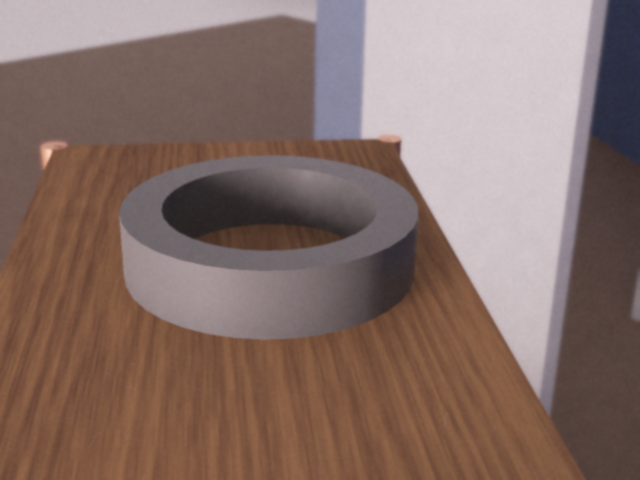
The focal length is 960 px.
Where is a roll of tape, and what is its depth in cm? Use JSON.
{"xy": [268, 279], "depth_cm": 29.2}
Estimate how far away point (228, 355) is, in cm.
29.1
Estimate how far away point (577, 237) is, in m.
3.149
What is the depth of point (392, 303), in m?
0.319
